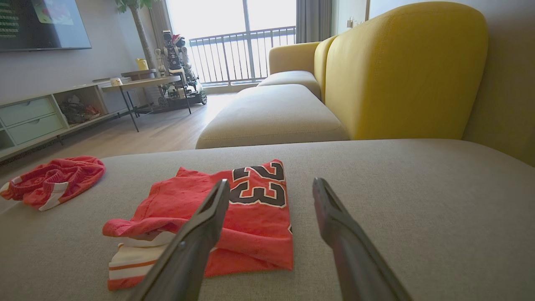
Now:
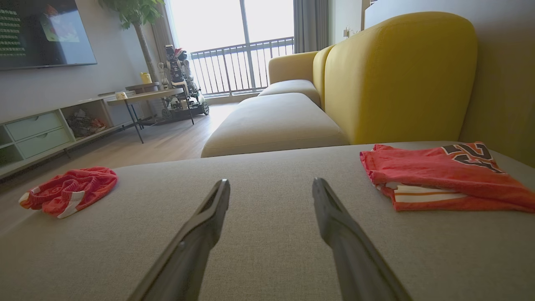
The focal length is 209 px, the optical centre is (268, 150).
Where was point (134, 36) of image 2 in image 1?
[130, 20]
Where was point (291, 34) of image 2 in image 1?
[293, 23]
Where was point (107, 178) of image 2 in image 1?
[93, 169]
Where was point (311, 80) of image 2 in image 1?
[312, 71]
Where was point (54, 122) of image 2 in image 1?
[47, 108]
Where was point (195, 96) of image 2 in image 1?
[193, 84]
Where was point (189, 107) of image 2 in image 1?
[186, 95]
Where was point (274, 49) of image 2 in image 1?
[275, 38]
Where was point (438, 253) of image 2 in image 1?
[444, 263]
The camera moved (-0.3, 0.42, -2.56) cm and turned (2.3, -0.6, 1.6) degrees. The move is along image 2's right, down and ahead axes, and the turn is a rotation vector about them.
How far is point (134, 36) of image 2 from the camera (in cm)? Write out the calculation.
Same point in image 1: (130, 20)
Lens distortion: small
Without the rotation = (130, 20) rotated by (-2.3, 0.6, -1.6) degrees = (133, 36)
Shift in x = 133 - 134 = -1 px, too small to triangulate
Depth by eye: about 308.2 cm
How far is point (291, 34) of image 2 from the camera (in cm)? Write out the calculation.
Same point in image 1: (293, 23)
Lens distortion: small
Without the rotation = (293, 23) rotated by (-2.3, 0.6, -1.6) degrees = (291, 33)
Shift in y = 33 - 34 = -1 px, too small to triangulate
Depth by eye: about 350.7 cm
